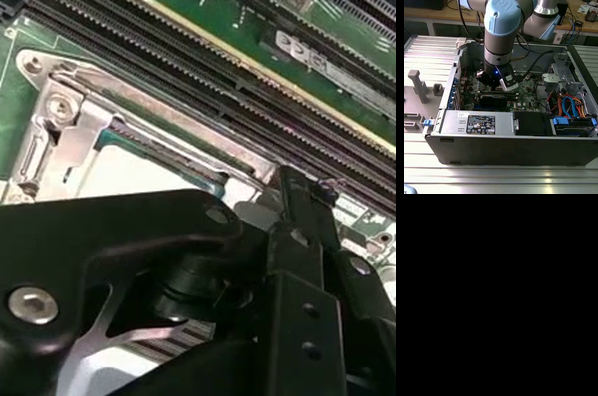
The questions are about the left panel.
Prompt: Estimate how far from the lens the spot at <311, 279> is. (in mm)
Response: 105mm.

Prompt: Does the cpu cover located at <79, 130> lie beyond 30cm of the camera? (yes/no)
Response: No.

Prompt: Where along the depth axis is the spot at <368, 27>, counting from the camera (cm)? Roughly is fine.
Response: 14cm.

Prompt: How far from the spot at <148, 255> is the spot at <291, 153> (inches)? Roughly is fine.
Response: 3in.

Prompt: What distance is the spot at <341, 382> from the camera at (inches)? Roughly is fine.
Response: 3in.

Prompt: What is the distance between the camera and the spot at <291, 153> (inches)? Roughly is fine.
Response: 7in.

